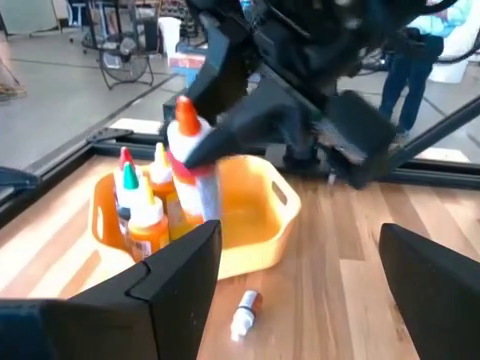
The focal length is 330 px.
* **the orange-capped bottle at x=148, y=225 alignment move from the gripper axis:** left: 0.125 meters, down: 0.077 meters
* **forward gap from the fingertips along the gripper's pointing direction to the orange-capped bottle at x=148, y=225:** 0.158 meters
